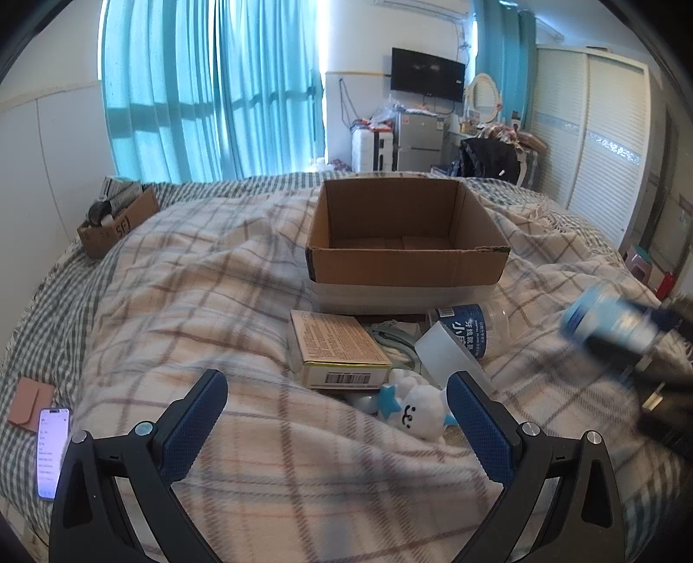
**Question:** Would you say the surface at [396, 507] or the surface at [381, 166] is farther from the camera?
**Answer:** surface at [381, 166]

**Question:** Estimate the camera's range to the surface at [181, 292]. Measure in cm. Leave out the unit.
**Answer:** 27.1

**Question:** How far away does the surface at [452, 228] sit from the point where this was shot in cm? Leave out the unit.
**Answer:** 40.9

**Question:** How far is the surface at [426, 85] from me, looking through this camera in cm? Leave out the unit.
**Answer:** 171.4

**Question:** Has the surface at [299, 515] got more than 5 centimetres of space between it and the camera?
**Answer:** Yes

